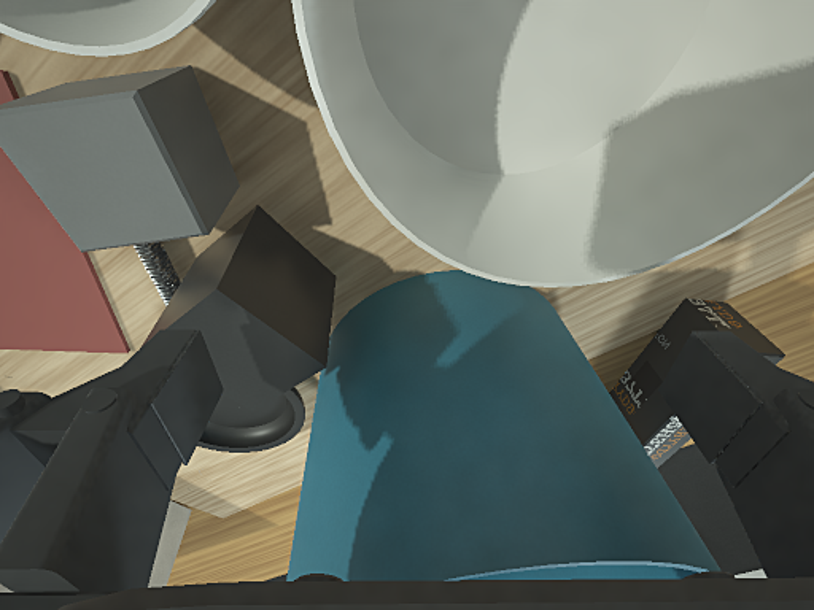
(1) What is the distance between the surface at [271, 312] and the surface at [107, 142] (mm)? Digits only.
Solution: 50
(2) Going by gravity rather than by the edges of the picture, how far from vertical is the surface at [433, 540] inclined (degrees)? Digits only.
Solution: 1
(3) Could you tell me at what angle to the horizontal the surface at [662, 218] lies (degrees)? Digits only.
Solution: 86
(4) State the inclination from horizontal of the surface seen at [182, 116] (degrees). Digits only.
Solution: 90
